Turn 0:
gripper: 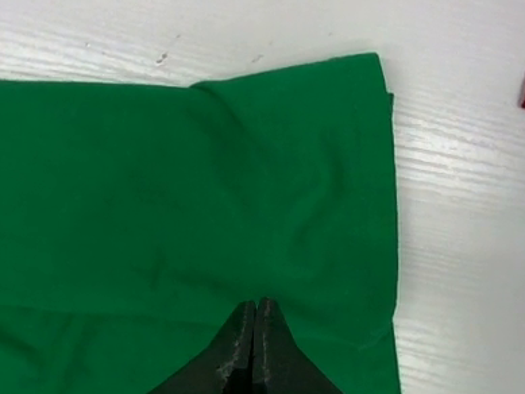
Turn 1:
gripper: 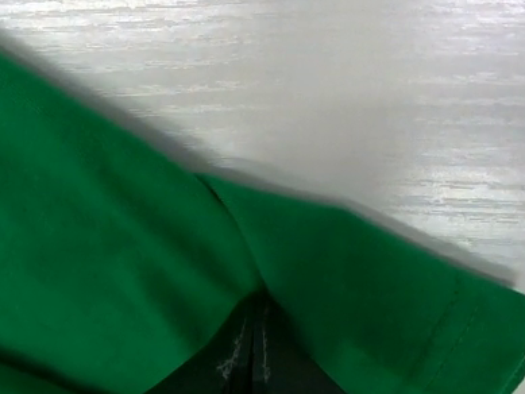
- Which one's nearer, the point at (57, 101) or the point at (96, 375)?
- The point at (57, 101).
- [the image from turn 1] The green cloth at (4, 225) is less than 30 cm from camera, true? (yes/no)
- yes
